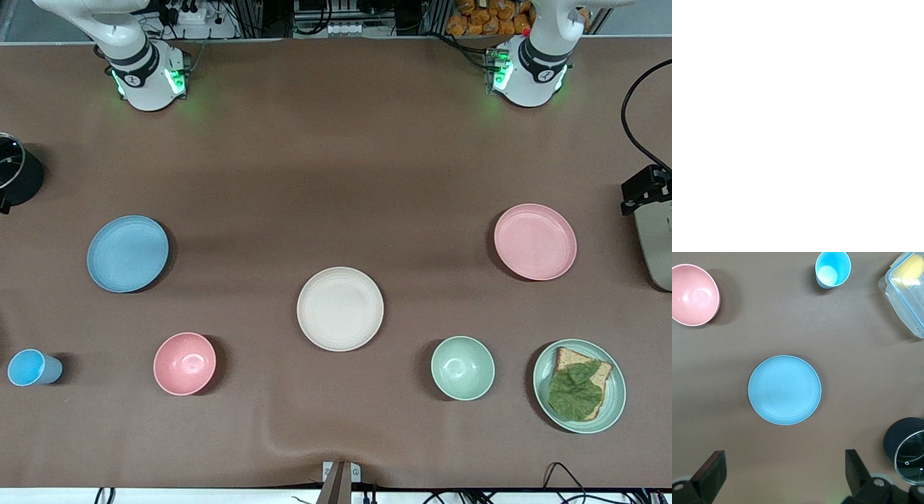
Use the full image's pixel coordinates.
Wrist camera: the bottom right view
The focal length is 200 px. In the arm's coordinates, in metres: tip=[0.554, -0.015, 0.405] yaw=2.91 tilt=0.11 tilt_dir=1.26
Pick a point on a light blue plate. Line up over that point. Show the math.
Light blue plate: at (785, 390)
Where the gripper would land: (795, 366)
Gap right in the image ≈ -0.030 m
Gap up in the image ≈ -0.067 m
Image right, in the arm's axes = (cos(yaw), sin(yaw)) = (cos(2.91), sin(2.91)) = (-0.973, 0.230)
Image up, in the arm's axes = (-sin(yaw), cos(yaw)) = (-0.230, -0.973)
Move = gap right * image right + gap up * image up = -0.030 * (-0.973, 0.230) + (-0.067) * (-0.230, -0.973) = (0.045, 0.058) m
Goal = tip + move = (0.554, -0.015) + (0.045, 0.058) = (0.599, 0.043) m
Length of the move = sqrt(0.045^2 + 0.058^2) = 0.073 m
Lined up before moving (within 0.02 m)? 0.073 >= 0.02, so no
